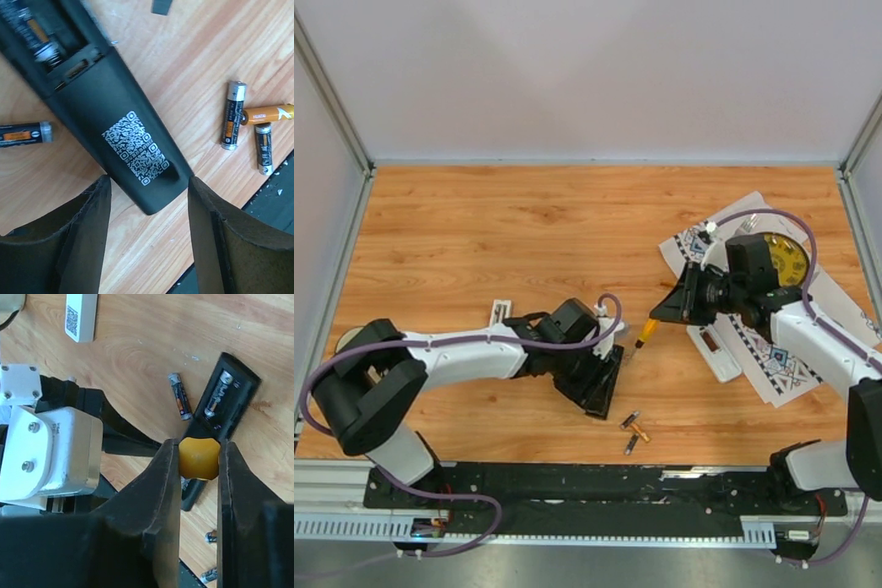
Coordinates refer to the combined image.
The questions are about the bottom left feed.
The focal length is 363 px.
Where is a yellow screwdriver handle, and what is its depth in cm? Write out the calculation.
Location: (199, 459)
Endpoints: (198, 479), (199, 438)
Span in the image = √((199 - 198)² + (479 - 438)²) = 41 px
Real span ≈ 1.5 cm
Depth = focal length × real span / span in the image = 363 × 1.5 / 41 = 13.3 cm
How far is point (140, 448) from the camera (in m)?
0.31
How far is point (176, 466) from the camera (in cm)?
11.3
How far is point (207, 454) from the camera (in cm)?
12.6
